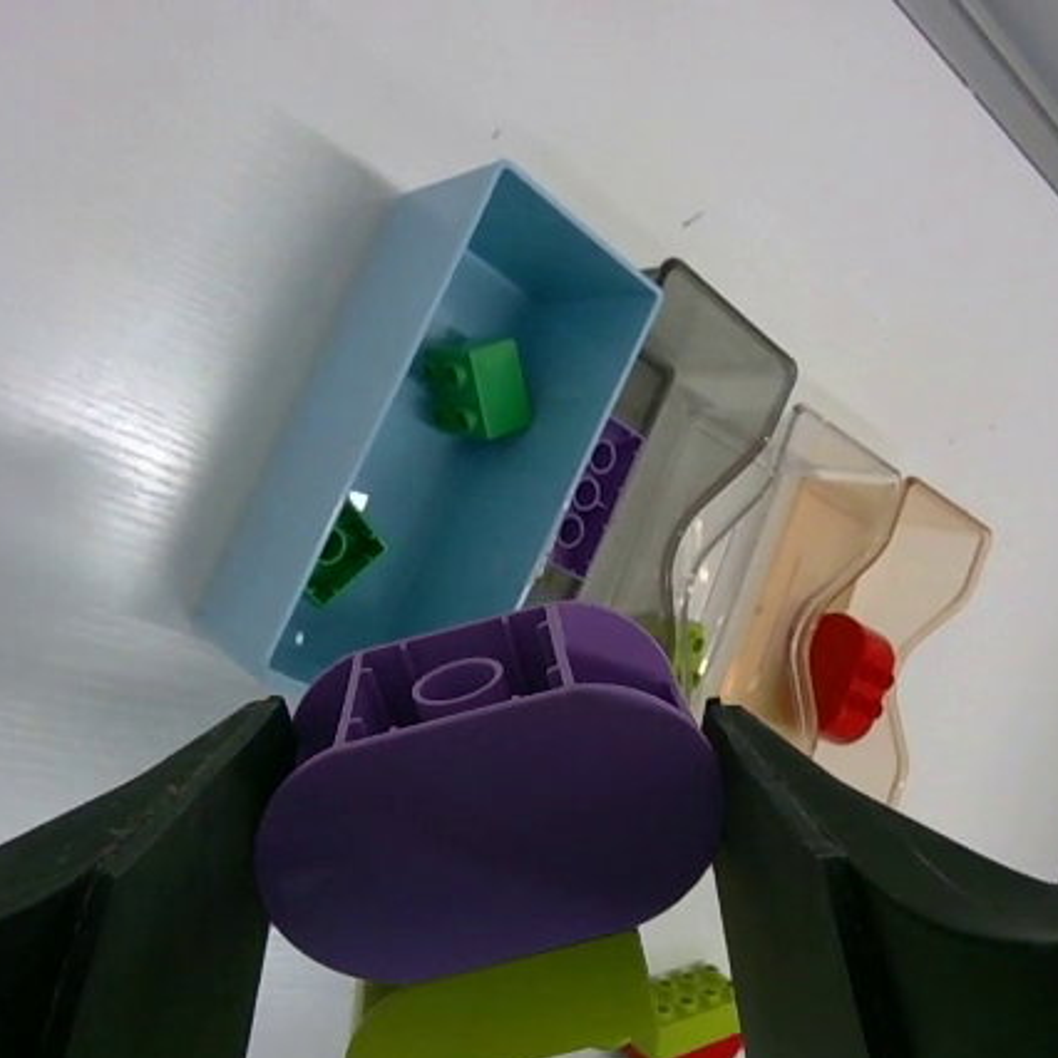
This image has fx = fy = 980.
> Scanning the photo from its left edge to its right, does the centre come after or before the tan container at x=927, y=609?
before
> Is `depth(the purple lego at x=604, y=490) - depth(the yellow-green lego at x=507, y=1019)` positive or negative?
positive
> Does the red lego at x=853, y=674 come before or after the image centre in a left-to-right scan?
after
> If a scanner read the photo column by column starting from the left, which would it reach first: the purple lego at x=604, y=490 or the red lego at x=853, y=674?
the purple lego
